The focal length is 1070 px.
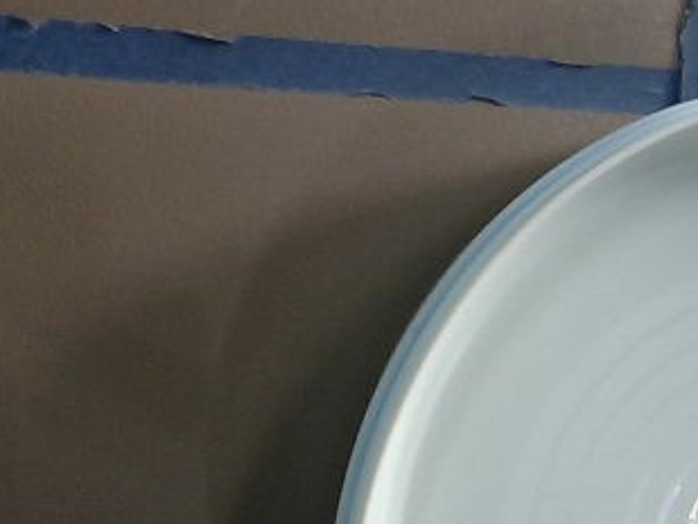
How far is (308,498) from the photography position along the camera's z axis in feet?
0.689

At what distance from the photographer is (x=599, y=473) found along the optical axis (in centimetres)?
21.9

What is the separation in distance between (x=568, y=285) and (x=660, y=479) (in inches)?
1.89

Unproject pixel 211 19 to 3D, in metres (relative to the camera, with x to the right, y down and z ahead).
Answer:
(-0.025, -0.044, 0.191)

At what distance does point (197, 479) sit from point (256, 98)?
2.85 inches

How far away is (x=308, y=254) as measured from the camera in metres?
0.203

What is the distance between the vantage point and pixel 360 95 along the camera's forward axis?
0.660ft

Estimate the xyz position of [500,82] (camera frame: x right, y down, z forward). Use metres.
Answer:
(0.030, -0.036, 0.209)

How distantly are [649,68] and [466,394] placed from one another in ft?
0.253

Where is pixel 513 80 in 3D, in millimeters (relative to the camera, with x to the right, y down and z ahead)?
(33, -36, 210)

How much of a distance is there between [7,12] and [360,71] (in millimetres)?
65

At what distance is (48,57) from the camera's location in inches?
7.22

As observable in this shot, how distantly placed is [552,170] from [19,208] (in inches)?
4.06

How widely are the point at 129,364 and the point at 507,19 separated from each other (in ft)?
0.322

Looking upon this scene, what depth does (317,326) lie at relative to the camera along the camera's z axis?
0.674 feet

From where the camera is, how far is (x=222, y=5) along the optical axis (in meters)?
0.191

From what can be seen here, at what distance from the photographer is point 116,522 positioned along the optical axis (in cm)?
19.9

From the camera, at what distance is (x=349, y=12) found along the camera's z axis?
0.650 feet
